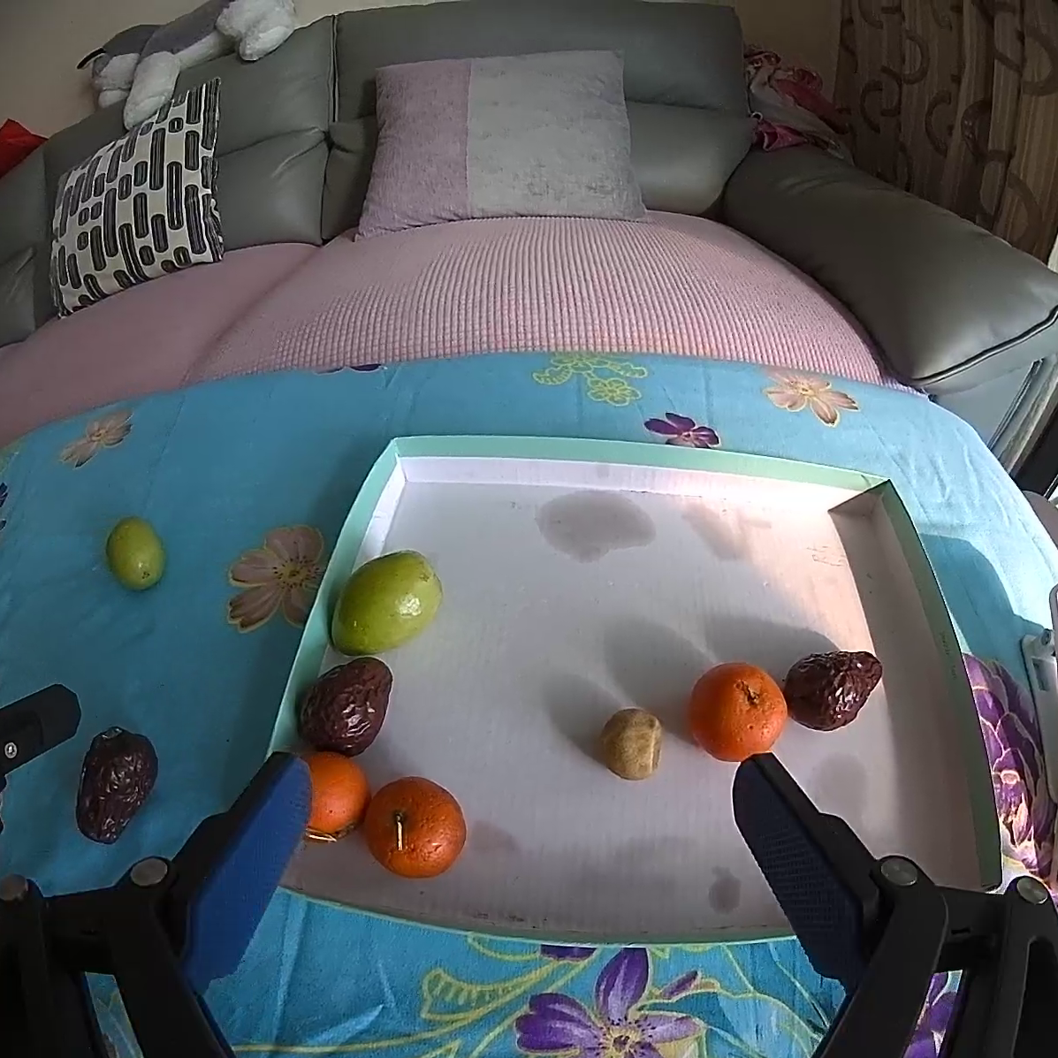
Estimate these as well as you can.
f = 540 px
Is the dark wrinkled fruit located at (116, 775) the wrong answer to 'which is more to the left in this image, the dark wrinkled fruit located at (116, 775) or the small brown fruit located at (632, 740)?'
A) yes B) no
B
Trimming the picture strip by strip from its bottom, does the dark wrinkled fruit located at (116, 775) survive longer than the green fruit located at (391, 596)?
A) yes B) no
B
To move the view from the small brown fruit located at (632, 740) over to the dark wrinkled fruit located at (116, 775), should the frame pan left or right?
A) left B) right
A
